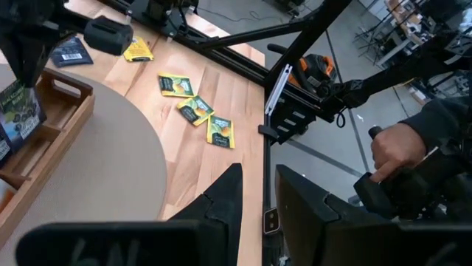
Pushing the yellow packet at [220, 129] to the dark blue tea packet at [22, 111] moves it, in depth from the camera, closer
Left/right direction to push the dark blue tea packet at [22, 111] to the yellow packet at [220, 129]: right.
